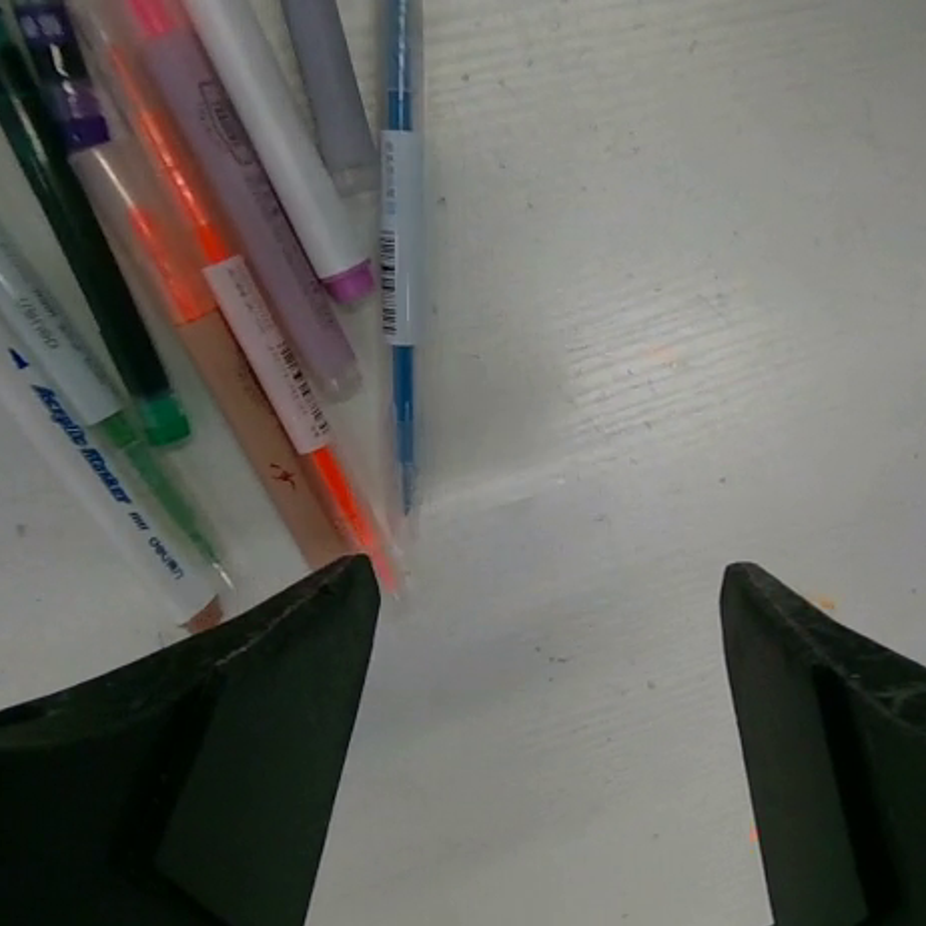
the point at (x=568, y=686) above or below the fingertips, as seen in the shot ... below
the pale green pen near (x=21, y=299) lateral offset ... 4.6 inches to the left
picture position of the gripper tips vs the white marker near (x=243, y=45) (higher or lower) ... lower
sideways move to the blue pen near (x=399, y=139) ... 1.4 inches to the left
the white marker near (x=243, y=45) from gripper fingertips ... 5.0 inches
